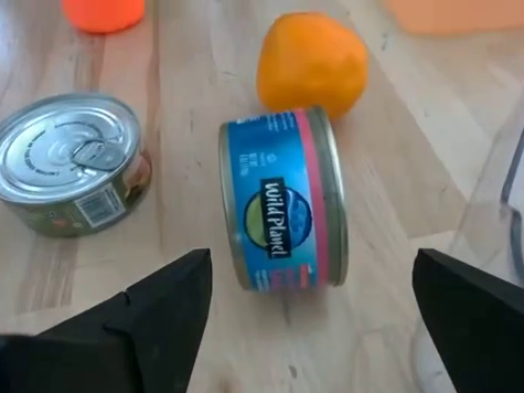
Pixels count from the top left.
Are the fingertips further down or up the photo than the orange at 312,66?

down

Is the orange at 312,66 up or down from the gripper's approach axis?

up

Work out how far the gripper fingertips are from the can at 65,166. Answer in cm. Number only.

15.6

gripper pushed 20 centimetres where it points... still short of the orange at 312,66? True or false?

false

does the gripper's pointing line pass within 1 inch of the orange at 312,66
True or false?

false

